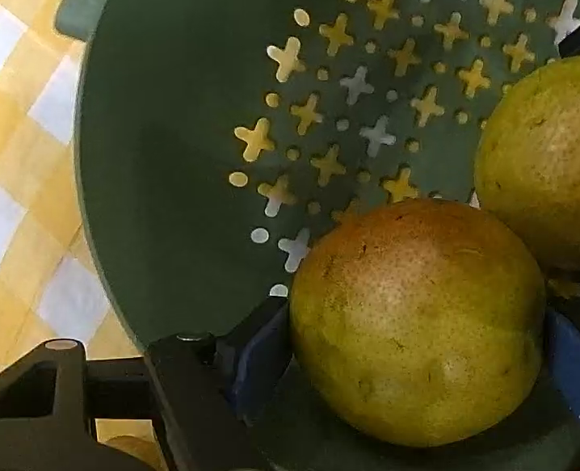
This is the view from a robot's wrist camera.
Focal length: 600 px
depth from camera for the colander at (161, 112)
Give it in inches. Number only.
6.7

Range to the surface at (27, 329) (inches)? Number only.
9.1

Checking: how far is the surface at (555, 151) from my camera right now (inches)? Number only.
5.6

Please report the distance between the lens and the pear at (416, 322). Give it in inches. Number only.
4.8

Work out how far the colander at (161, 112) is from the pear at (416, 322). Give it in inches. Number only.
3.7

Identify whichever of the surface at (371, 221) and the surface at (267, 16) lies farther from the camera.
surface at (267, 16)

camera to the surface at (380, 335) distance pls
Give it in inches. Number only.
4.9

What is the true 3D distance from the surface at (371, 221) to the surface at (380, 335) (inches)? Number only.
1.1

